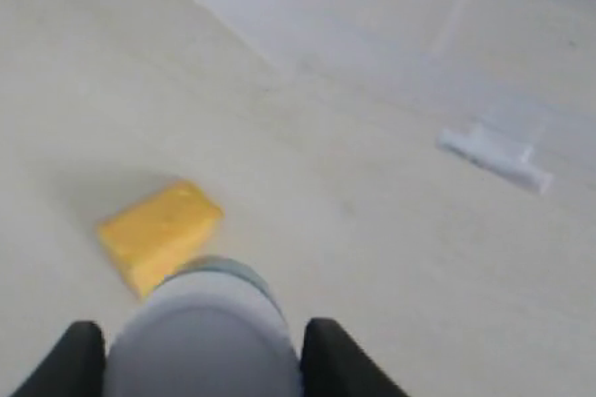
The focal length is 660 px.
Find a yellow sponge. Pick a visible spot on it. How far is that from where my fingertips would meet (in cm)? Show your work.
Where the fingertips would meet: pixel (201, 367), depth ~ 12.0 cm
Yellow sponge: pixel (148, 240), depth ~ 36.8 cm
Forward = object depth - fingertip depth = 36.8 - 12.0 = 24.8 cm
Right of the fingertips ~ -3.1 cm
Down from the fingertips ~ -0.5 cm
Total distance = sqrt(forward**2 + right**2 + down**2) = sqrt(24.8**2 + (-3.1)**2 + (-0.5)**2) = 25.0 cm
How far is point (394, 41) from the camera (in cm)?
38.0
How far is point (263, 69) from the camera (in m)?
0.414
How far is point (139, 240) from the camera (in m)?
0.369
